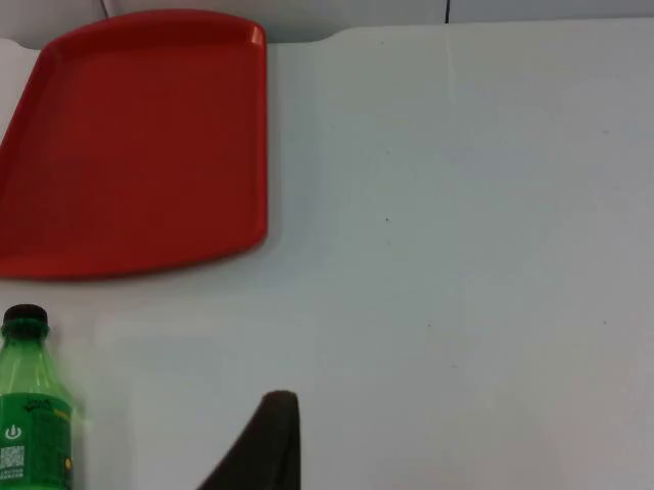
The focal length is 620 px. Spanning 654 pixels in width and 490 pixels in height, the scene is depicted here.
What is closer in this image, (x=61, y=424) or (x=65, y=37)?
(x=61, y=424)

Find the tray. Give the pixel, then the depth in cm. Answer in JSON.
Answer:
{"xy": [134, 134], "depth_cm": 62.2}

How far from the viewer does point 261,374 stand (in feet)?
1.449

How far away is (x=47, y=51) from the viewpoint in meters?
0.696

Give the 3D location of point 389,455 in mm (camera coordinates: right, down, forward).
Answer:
(41, 123, 398)

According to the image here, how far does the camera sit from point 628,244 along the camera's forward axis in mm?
496

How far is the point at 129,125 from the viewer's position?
2.074 feet

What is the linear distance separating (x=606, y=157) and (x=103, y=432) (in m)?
0.472

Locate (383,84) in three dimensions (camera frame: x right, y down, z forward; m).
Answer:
(0.061, -0.188, 0.655)

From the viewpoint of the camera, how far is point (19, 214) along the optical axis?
0.558 meters

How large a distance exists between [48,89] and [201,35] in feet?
0.582

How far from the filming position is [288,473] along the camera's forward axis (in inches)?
3.60

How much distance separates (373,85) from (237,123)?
0.149 metres

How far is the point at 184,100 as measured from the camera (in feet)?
2.143

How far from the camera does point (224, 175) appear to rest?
57.5cm

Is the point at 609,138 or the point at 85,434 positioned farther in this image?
the point at 609,138

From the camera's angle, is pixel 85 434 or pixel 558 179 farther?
pixel 558 179

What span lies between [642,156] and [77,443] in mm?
516
